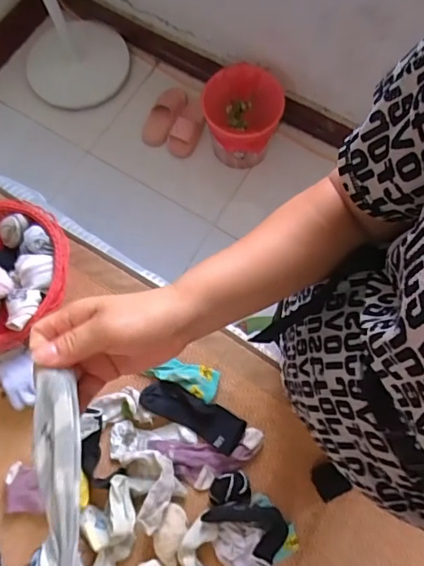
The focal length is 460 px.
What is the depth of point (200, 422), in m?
0.822
